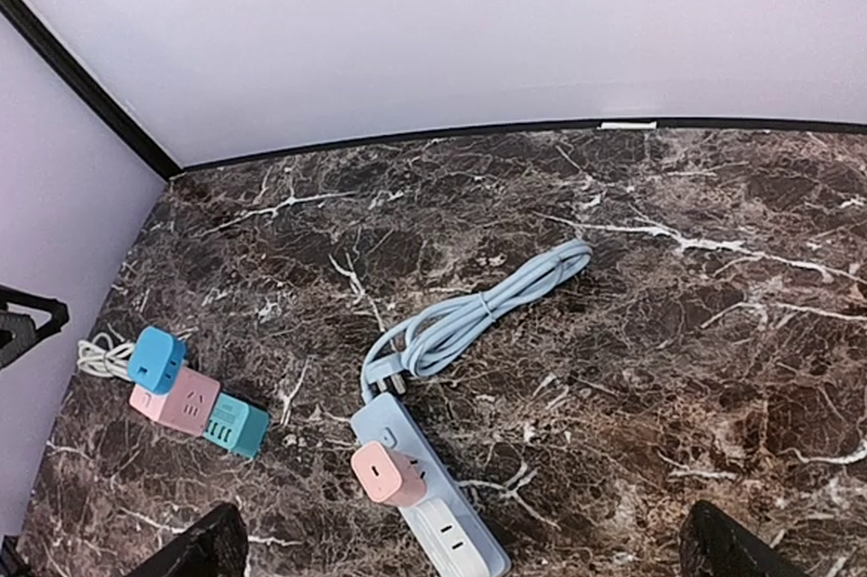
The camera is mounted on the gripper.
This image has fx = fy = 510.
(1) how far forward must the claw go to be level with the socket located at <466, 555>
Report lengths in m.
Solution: 0.110 m.
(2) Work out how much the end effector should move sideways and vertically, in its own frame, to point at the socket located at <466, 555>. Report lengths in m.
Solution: Right: 0.002 m; down: 0.171 m.
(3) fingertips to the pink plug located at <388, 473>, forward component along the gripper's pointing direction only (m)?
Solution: 0.173 m.
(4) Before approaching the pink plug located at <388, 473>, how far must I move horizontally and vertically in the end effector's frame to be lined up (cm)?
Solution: Left: 5.0 cm; down: 16.8 cm.
